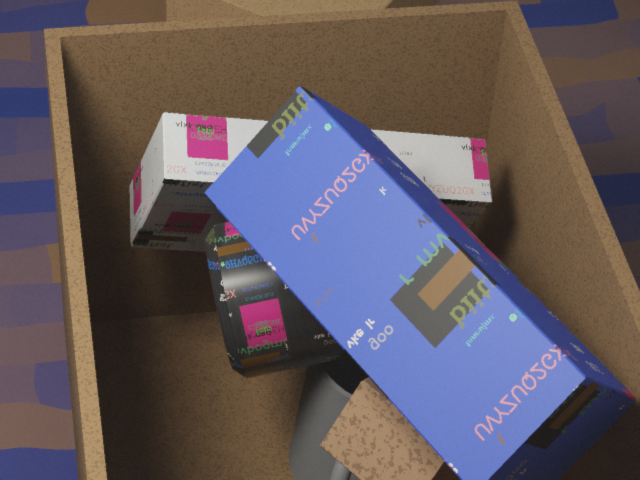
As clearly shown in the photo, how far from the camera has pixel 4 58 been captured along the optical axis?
1288 mm

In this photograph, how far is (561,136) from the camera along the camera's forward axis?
0.907 metres

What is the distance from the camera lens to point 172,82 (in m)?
0.980

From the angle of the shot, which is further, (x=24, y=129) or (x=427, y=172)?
(x=24, y=129)

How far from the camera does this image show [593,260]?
866 millimetres

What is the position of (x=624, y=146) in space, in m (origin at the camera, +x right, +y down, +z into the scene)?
(0.213, -0.065, 1.250)

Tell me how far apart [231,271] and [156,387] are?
18.9cm

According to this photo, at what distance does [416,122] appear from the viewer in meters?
1.030

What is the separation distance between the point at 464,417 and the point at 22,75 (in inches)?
24.12

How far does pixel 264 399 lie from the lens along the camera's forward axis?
1.057m

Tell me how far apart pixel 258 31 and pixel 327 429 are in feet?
0.712

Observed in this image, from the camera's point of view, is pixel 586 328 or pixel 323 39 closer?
pixel 586 328

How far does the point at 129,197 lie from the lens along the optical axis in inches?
40.63

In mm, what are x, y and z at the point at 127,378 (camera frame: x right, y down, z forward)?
(-114, 82, 1064)

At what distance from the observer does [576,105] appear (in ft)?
4.203

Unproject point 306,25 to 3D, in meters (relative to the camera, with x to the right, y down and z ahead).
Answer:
(-0.007, -0.116, 0.969)

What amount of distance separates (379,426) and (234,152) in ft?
0.567

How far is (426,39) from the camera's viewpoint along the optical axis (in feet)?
3.247

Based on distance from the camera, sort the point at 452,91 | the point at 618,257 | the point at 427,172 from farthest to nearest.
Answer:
1. the point at 452,91
2. the point at 427,172
3. the point at 618,257

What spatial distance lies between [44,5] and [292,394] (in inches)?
16.85

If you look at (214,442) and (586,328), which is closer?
(586,328)

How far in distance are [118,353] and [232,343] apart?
0.650 feet

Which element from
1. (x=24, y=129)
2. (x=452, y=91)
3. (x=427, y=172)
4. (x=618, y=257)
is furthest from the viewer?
(x=24, y=129)
